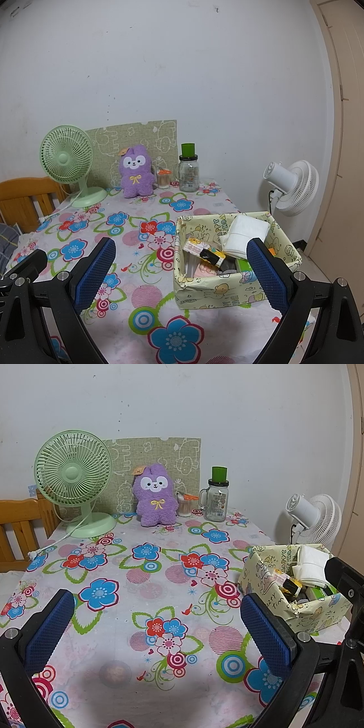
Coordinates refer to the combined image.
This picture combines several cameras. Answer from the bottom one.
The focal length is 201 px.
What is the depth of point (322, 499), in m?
0.685
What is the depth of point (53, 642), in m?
0.077
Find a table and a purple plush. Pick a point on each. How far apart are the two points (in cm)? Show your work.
Table: pixel (121, 567), depth ≈ 46.7 cm
Purple plush: pixel (155, 495), depth ≈ 64.5 cm
Gap in the image plane ≈ 21.9 cm
Depth gap = 64.5 − 46.7 = 17.8 cm
Straight-line distance = √(gap in the image plane² + depth gap²) = √(21.9² + 17.8²) = 28.2 cm
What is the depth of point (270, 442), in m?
0.714
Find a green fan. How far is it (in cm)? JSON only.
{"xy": [73, 475], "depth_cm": 47.1}
